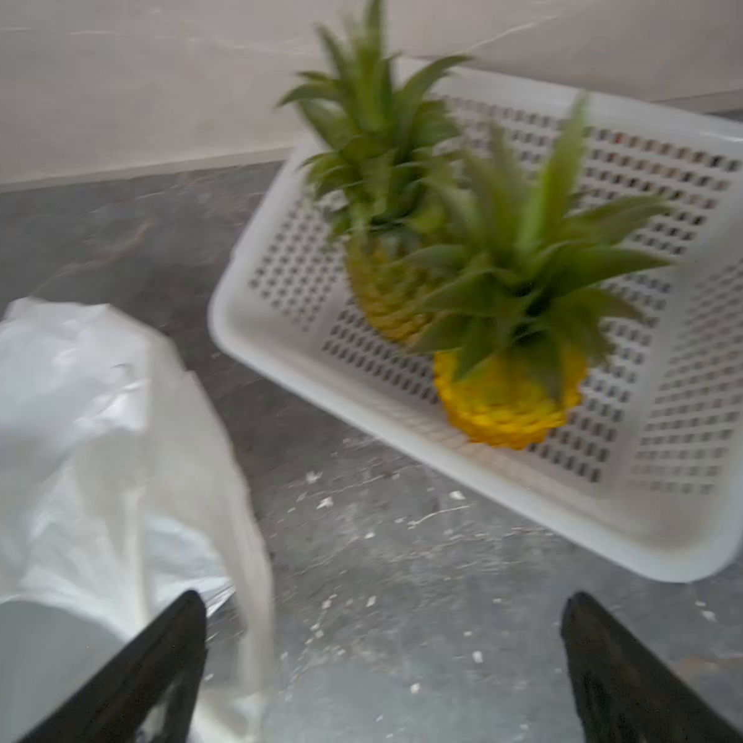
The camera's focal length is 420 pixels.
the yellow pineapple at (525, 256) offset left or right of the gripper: right: 6 cm
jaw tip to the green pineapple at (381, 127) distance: 20 cm
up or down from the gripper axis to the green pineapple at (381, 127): up
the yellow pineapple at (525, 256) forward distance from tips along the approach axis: 12 cm
